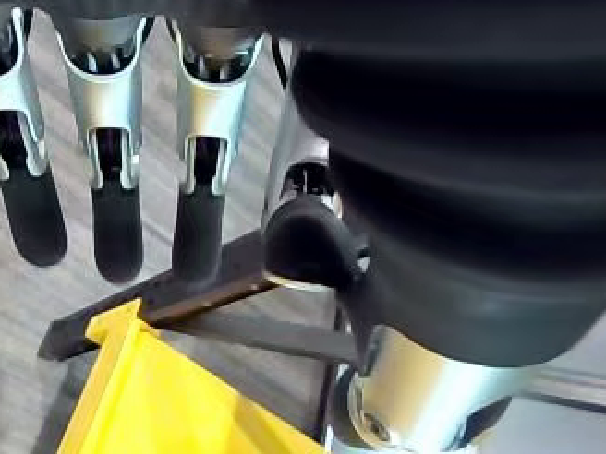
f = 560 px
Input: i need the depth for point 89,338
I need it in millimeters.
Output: 587 mm
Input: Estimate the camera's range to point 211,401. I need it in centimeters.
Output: 52.3 cm
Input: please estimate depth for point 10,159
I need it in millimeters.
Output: 132 mm
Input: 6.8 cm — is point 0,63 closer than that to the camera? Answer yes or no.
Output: no
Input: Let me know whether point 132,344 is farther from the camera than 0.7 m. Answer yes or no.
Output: no
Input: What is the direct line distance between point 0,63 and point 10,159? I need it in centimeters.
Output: 2.7 cm
